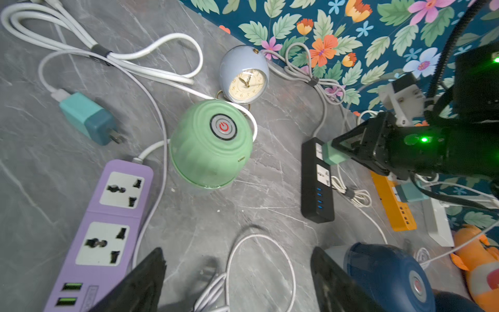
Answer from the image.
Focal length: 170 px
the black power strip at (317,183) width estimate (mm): 59
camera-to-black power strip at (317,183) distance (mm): 317
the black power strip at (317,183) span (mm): 158
